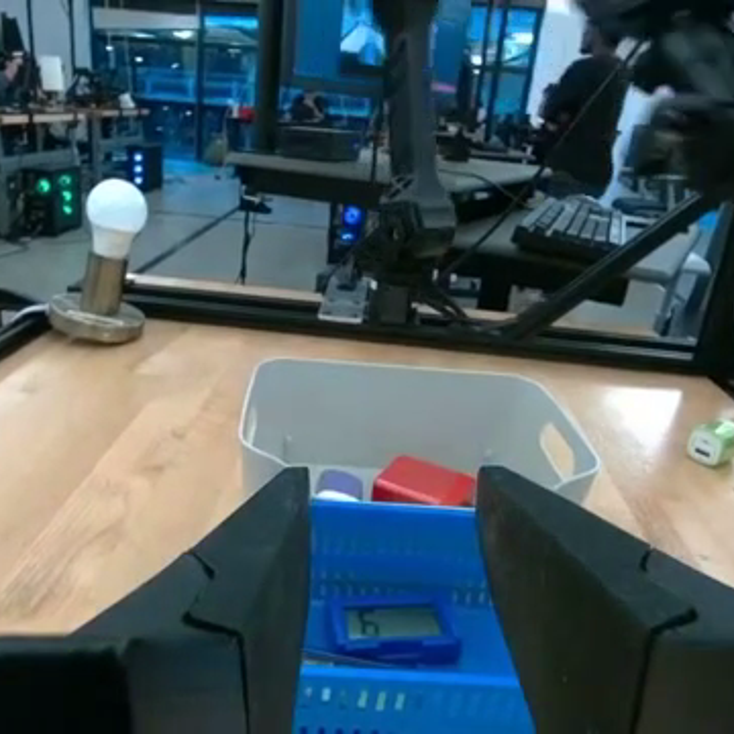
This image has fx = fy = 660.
### Can you tell me whether the red block at (425, 486) or the small display at (390, 626) is farther from the gripper's fingertips? Format: JSON
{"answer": "red block"}

### If the gripper wants to line up with the blue tray at (390, 551), which way should it move laterally? Format: JSON
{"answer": "right"}

